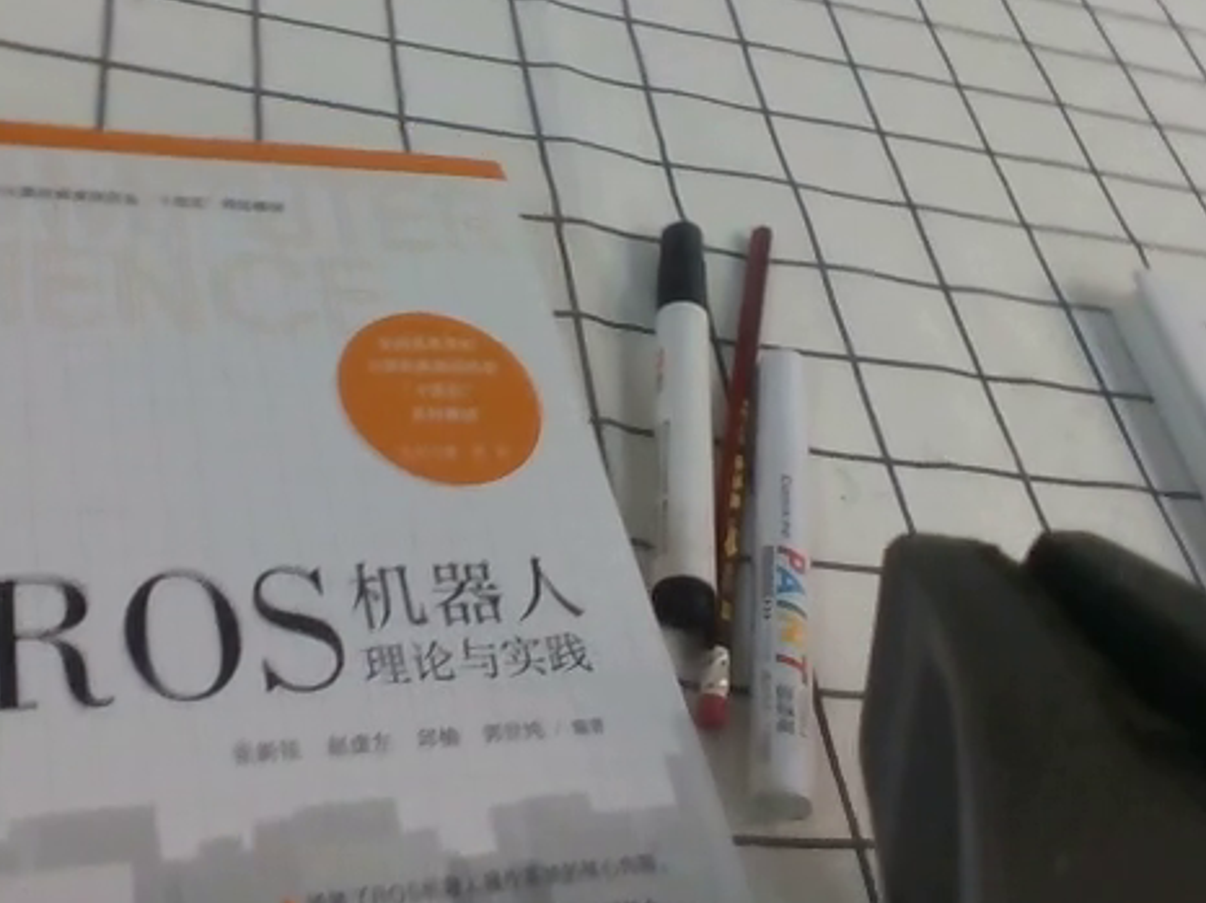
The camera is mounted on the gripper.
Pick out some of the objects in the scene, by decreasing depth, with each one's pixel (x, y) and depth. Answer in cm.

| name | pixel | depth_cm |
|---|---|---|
| white paint marker | [684, 588] | 39.3 |
| dark red pencil | [712, 699] | 38.1 |
| white paint marker | [782, 730] | 37.2 |

